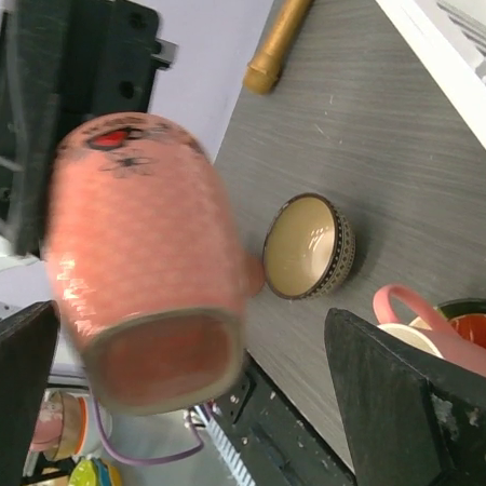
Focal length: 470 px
Is the pink mug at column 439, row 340 lost if only the left half of the frame is kept?
yes
Which half of a mirrored copy of this photo contains the pink mug, right or left?
left
